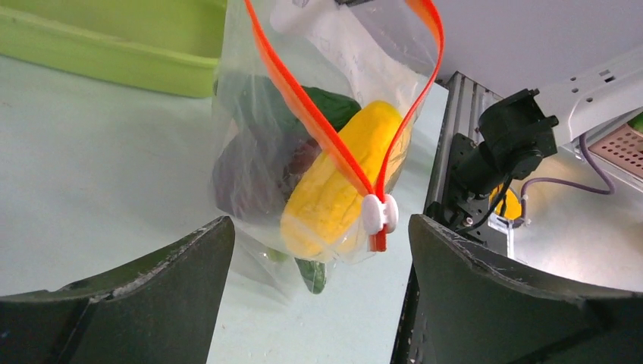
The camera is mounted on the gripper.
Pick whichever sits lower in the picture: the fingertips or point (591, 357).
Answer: point (591, 357)
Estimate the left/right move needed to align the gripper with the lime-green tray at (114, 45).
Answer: 20.9 centimetres to the left
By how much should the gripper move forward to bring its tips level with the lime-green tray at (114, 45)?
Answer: about 23.4 centimetres
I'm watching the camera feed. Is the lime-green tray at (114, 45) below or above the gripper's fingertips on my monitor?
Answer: above
